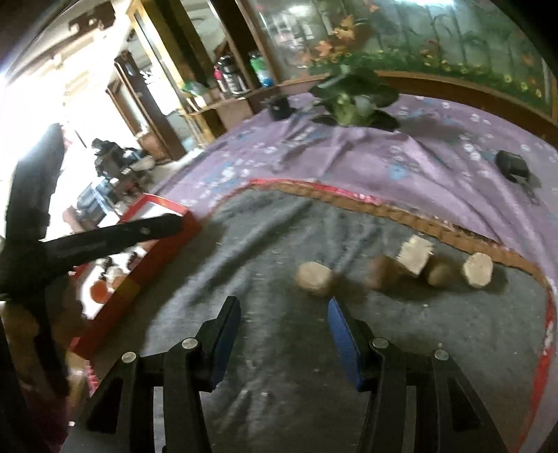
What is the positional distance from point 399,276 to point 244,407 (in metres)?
0.140

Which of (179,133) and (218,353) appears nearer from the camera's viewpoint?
(218,353)

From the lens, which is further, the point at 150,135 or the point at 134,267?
the point at 150,135

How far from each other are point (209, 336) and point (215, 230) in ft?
0.617

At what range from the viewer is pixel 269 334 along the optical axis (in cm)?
15.1

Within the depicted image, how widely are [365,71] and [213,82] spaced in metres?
2.039

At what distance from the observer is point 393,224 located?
0.167 meters

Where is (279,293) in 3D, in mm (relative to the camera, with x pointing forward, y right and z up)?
(170, -2, -37)

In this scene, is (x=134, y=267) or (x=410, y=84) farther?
(x=410, y=84)

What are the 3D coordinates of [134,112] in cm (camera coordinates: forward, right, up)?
(300.6, -307.0, 283.4)

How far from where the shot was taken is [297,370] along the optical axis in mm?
127

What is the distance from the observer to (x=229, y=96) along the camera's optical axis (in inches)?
55.37

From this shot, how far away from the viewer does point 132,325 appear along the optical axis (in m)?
0.194

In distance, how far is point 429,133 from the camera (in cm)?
24.9

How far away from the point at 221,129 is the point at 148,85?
2251mm

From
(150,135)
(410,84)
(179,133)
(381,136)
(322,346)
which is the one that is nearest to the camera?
(322,346)

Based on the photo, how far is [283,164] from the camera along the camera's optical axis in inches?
11.94

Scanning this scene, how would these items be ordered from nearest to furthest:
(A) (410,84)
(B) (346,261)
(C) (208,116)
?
(B) (346,261), (A) (410,84), (C) (208,116)

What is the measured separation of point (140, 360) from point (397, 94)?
1.392ft

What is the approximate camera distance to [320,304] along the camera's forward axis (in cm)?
15.3

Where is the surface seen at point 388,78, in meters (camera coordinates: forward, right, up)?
(0.760, 0.561, 0.888)

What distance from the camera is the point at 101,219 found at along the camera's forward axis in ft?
9.971

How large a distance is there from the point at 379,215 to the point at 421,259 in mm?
68
